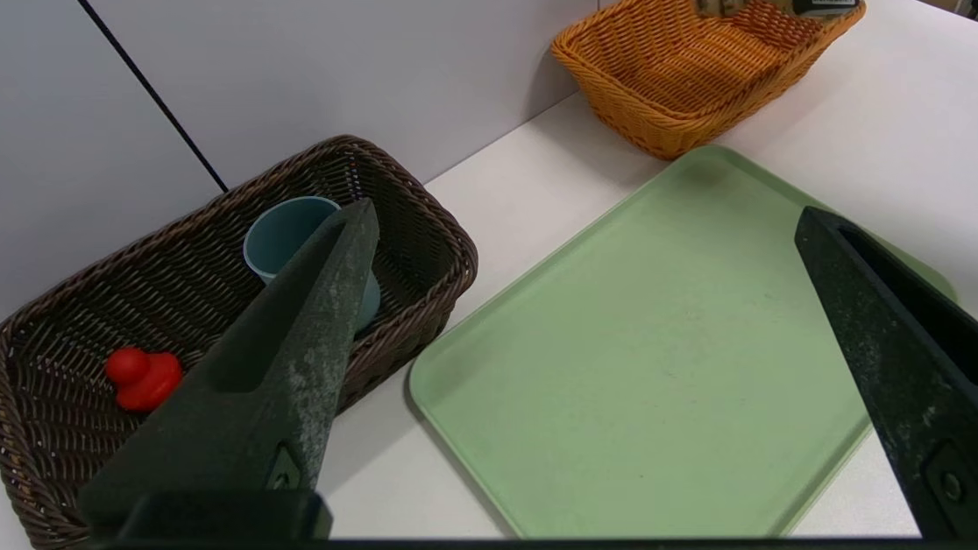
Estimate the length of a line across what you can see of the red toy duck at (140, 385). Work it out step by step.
Real size: about 4.2 cm
Edges: (136, 411), (146, 354)
Size in pixels = sqrt((146 - 136)^2 + (411 - 354)^2) = 58 px
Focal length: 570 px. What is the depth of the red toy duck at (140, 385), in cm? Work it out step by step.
Depth = focal length * real size / size in pixels = 570 * 4.2 / 58 = 41.3 cm
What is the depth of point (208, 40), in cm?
37.0
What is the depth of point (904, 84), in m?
0.62
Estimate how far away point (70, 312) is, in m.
0.40
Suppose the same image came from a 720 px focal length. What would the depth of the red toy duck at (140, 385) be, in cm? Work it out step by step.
Depth = focal length * real size / size in pixels = 720 * 4.2 / 58 = 52.1 cm
